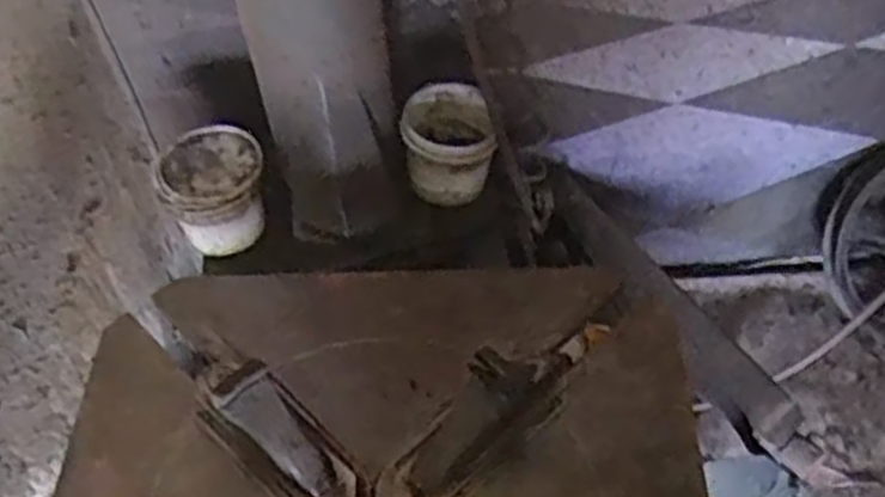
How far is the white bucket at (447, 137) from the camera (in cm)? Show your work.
Opposite edges: (447, 83), (447, 207)
True span: about 16.4 cm
Apparent span = 207 - 83 = 124 px
Focal length: about 910 px
Distance = focal length * true span / apparent span = 910 * 16.4 / 124 = 120.4 cm
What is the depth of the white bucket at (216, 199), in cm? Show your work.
Opposite edges: (209, 125), (208, 256)
True span: about 16.8 cm
Apparent span = sqrt((209 - 208)^2 + (256 - 125)^2) = 131 px
Distance = focal length * true span / apparent span = 910 * 16.8 / 131 = 116.7 cm
